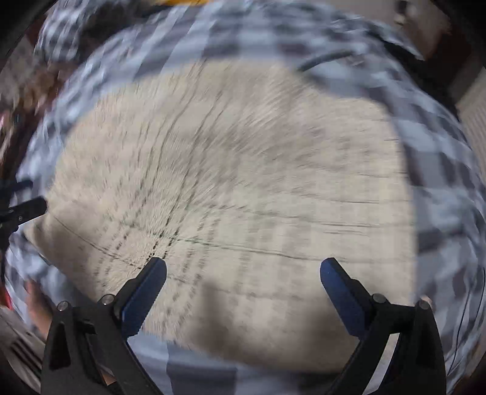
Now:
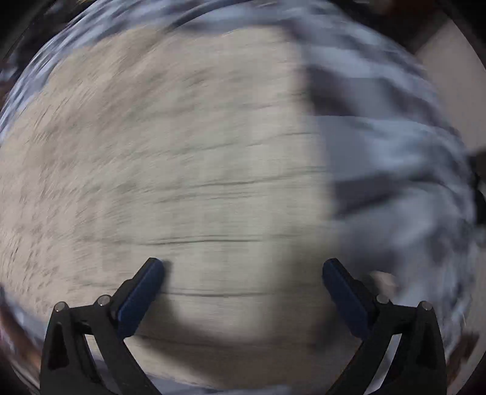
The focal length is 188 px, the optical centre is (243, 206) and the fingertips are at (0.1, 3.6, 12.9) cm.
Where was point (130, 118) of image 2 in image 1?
[298, 160]
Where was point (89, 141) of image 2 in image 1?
[256, 166]
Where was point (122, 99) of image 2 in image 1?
[292, 141]
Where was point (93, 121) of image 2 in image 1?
[261, 149]
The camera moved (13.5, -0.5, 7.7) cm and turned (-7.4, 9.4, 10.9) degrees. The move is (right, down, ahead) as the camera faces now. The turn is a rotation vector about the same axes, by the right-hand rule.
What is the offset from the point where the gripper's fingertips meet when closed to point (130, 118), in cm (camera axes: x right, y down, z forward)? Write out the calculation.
In image 1: (298, 160)
Lens distortion: too large to triangulate
Depth ~ 16.5 cm
Right of the camera ~ -12.6 cm
Down from the camera ~ -9.9 cm
Offset = (right, down, depth) - fingertips = (-12.6, -9.9, 16.5) - (0.1, 3.6, 12.9) = (-12.7, -13.5, 3.6) cm
Between the fingers? no
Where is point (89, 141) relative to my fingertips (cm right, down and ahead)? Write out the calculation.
In image 1: (256, 166)
Lens distortion: too large to triangulate
Depth ~ 16.0 cm
Right of the camera ~ -18.7 cm
Down from the camera ~ -7.9 cm
Offset = (right, down, depth) - fingertips = (-18.7, -7.9, 16.0) - (0.1, 3.6, 12.9) = (-18.8, -11.5, 3.1) cm
Between the fingers? no
